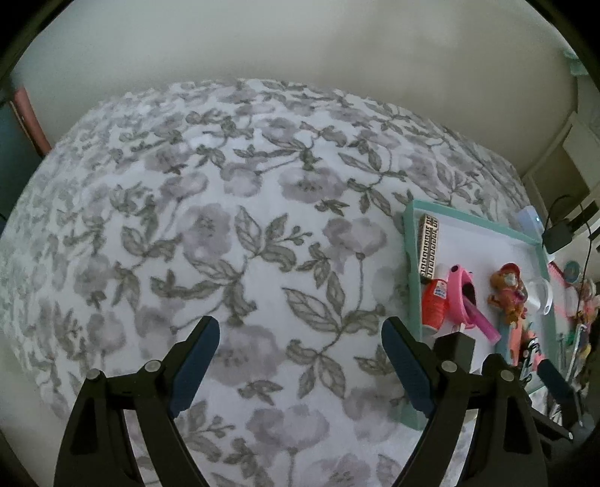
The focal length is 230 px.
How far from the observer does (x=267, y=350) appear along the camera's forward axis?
0.598ft

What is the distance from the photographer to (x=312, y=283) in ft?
0.686

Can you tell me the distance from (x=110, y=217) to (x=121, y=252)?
0.222 feet

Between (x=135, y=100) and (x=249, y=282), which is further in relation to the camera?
(x=135, y=100)

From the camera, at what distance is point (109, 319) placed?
0.175m

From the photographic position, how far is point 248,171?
0.855 feet

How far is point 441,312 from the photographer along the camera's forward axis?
0.591ft

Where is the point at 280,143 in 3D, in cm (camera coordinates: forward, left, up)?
(28.2, 2.5, 15.4)

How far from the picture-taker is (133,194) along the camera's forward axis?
23.8 centimetres

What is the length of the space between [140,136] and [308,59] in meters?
0.369

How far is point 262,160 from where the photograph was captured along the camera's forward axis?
0.268 metres

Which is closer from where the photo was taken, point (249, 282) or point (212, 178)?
point (249, 282)

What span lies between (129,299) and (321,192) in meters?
0.239

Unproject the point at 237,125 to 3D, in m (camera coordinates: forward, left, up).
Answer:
(0.299, 0.092, 0.199)

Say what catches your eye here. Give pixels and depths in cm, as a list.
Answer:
- flowered bedspread (225, 224): 22.8 cm

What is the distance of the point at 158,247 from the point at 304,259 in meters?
0.155

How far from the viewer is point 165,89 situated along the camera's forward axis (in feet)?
1.230

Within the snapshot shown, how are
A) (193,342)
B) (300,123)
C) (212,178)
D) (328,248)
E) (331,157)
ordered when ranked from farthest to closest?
(300,123)
(331,157)
(212,178)
(328,248)
(193,342)
